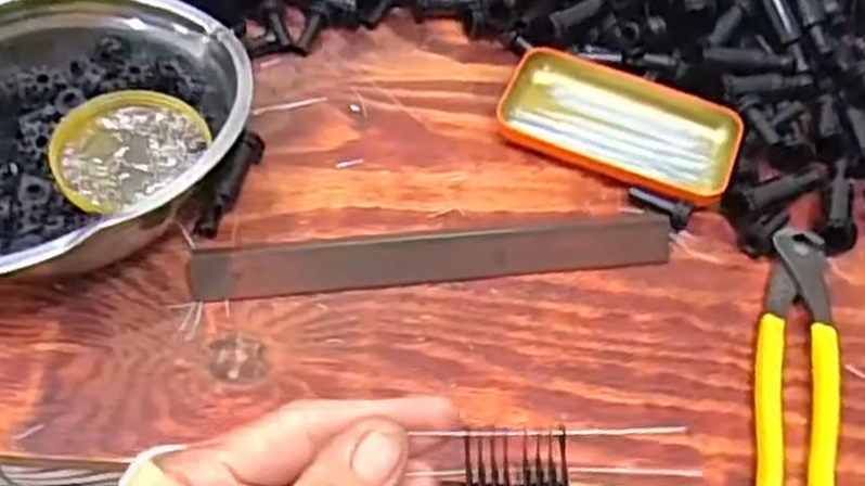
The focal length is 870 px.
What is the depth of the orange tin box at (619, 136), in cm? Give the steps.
Edge pixels: (506, 85), (734, 165)
Physical size ≈ 15.1 cm
Apparent size = √((734 − 506)² + (165 − 85)²) = 242 px
Distance = focal length × physical size / apparent size = 870 × 15.1 / 242 = 54.3 cm
